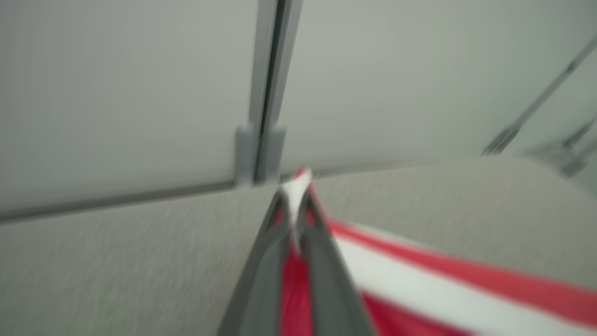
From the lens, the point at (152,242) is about 148 millimeters away.
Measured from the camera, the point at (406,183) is 264 millimeters away.
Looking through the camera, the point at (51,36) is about 235 millimeters away.
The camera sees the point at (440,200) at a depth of 253 millimeters.
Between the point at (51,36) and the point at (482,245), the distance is 508 millimeters.
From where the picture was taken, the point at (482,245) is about 214 millimeters away.
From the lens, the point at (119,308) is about 119 millimeters away.
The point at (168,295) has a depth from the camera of 127 millimeters.
